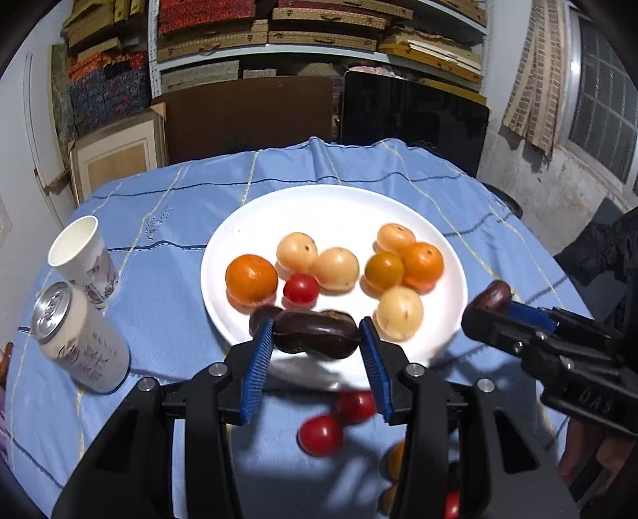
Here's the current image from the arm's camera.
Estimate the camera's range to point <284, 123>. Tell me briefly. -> The depth of point <284, 123> is 104.3 centimeters.
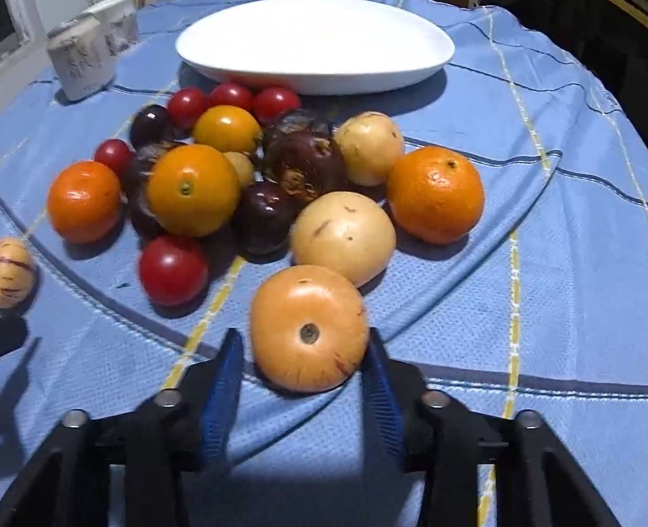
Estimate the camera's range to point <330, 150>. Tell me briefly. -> The depth of point <330, 150> is 14.3 centimeters.
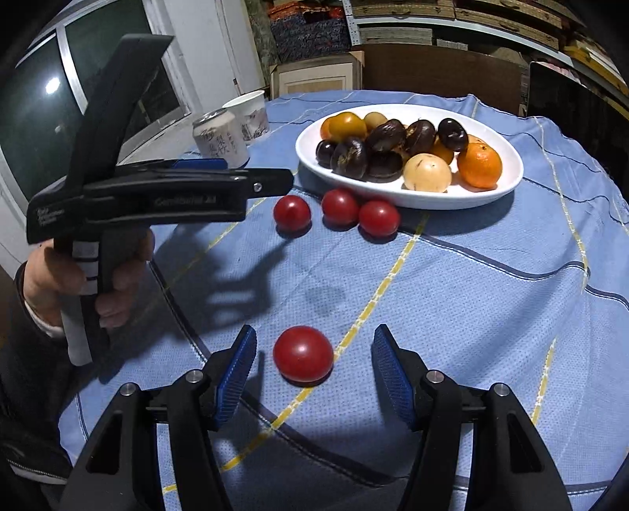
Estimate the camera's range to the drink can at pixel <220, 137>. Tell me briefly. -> The depth of the drink can at pixel <220, 137> is 26.3 centimeters.
